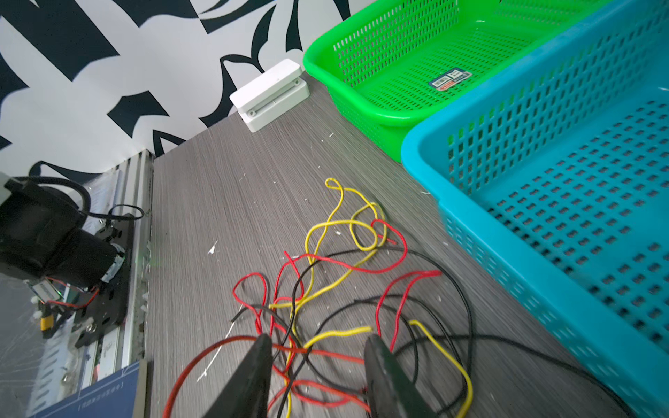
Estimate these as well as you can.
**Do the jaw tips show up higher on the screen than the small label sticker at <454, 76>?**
no

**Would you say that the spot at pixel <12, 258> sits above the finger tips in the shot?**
yes

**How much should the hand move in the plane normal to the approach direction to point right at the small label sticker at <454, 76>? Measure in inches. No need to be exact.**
right: 8 inches and up: 4 inches

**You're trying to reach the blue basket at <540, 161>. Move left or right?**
right

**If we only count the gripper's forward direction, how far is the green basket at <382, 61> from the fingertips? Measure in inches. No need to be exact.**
approximately 16 inches

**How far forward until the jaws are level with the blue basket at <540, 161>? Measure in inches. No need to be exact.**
approximately 7 inches

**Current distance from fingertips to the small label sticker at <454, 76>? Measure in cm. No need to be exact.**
approximately 41 centimetres

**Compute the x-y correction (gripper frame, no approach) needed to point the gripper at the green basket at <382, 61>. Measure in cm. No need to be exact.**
right: 10 centimetres and up: 12 centimetres

